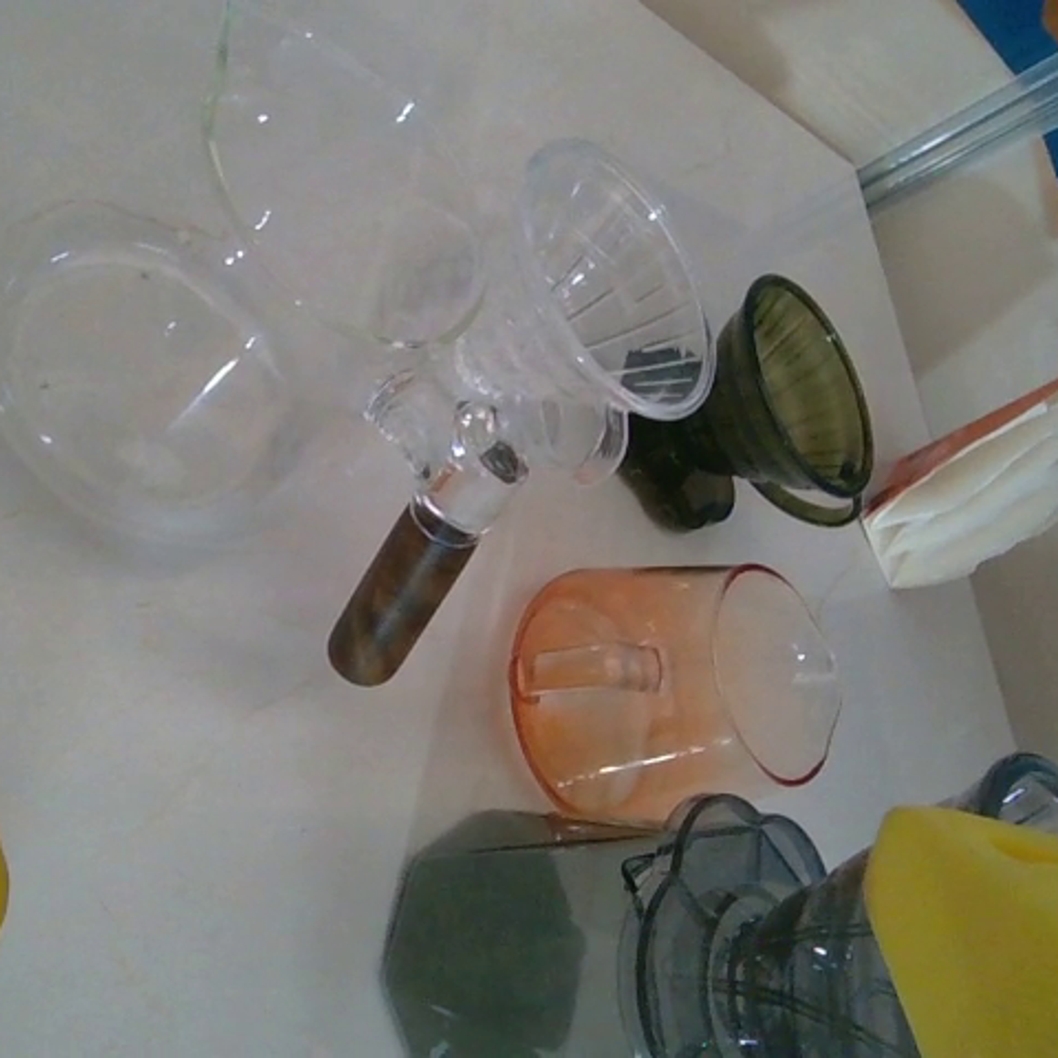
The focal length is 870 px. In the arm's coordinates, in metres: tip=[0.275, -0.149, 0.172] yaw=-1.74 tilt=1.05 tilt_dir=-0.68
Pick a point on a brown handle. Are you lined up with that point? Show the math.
Brown handle: pixel (402, 596)
Where the gripper would land if it went straight down: (7, 878)
Offset right in the image ~ 0.065 m
Offset up in the image ~ 0.067 m
Image right, in the arm's axes = (cos(yaw), sin(yaw)) = (cos(-1.74), sin(-1.74)) = (-0.168, -0.986)
Image up, in the arm's axes = (-sin(yaw), cos(yaw)) = (0.986, -0.168)
Move = offset right * image right + offset up * image up = 0.065 * (-0.168, -0.986) + 0.067 * (0.986, -0.168) = (0.055, -0.075) m
Goal = tip + move = (0.275, -0.149) + (0.055, -0.075) = (0.330, -0.224) m
Distance to move = sqrt(0.055**2 + (-0.075)**2) = 0.093 m
Lined up (within 0.02 m)? 0.093 >= 0.02, so no
